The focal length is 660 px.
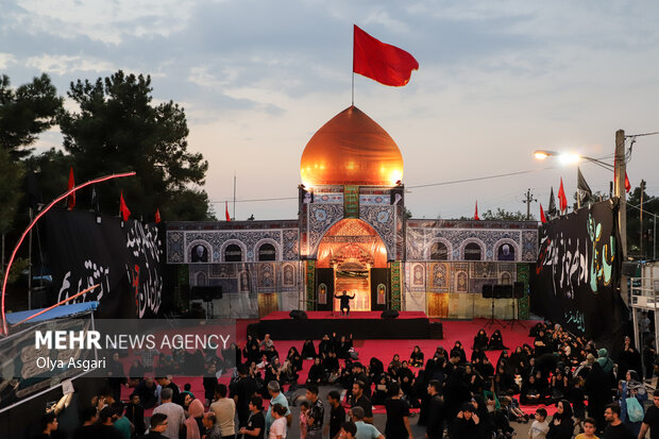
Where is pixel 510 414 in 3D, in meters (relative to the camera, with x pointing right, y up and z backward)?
(3.10, -3.33, -11.34)

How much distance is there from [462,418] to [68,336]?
5.51 m

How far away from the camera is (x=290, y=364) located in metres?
14.9

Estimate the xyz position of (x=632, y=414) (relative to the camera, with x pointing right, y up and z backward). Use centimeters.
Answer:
(364, -233, -796)

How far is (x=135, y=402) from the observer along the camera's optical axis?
27.9 feet

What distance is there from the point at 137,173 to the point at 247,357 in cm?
1111

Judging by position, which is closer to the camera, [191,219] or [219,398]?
[219,398]

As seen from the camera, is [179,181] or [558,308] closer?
[558,308]

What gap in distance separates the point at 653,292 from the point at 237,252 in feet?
45.9

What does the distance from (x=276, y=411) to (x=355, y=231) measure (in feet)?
56.4

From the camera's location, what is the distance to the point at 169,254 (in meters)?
23.2

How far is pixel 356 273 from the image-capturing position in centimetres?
2409

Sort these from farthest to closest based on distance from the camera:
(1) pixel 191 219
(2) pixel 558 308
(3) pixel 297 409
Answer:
(1) pixel 191 219
(2) pixel 558 308
(3) pixel 297 409

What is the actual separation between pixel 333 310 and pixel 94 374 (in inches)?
515

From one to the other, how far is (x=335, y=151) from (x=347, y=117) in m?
1.48

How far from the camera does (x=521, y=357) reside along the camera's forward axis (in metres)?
14.5

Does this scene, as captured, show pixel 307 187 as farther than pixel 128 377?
Yes

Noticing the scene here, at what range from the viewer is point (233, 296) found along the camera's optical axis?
23.7 meters

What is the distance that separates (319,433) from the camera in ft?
23.9

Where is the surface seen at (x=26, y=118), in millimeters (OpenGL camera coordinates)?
(-8440, 2808, -18438)

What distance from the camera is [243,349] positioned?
16.8m

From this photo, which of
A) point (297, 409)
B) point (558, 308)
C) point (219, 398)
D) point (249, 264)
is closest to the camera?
point (219, 398)

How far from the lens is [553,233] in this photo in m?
21.1
